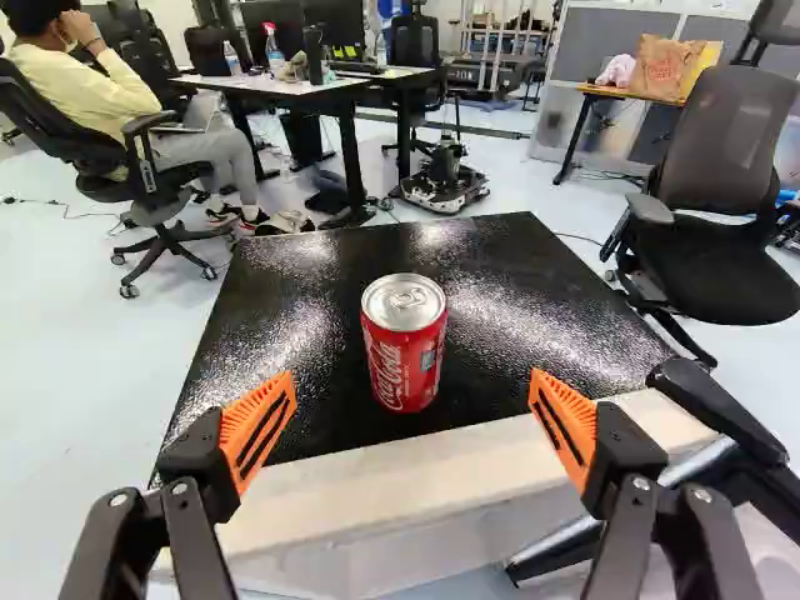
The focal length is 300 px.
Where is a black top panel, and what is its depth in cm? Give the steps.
Position in the image: (538, 301)
Endpoints: (194, 359), (633, 311)
Size in the image = sqrt((633 - 194)^2 + (359 - 311)^2) = 442 px
Real size: about 46.0 cm
Distance from the camera = focal length * real size / size in the image = 300 * 46.0 / 442 = 31.2 cm
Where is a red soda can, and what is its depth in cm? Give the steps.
Position in the image: (406, 356)
Endpoints: (365, 343), (444, 343)
Size in the image = 444 - 365 = 79 px
Real size: about 5.3 cm
Distance from the camera = focal length * real size / size in the image = 300 * 5.3 / 79 = 20.1 cm
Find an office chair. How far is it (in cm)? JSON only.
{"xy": [725, 188], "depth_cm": 103.3}
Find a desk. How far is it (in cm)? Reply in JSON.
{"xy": [306, 91], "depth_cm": 139.7}
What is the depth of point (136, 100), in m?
1.113
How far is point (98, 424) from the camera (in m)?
1.032
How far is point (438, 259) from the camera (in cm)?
40.1
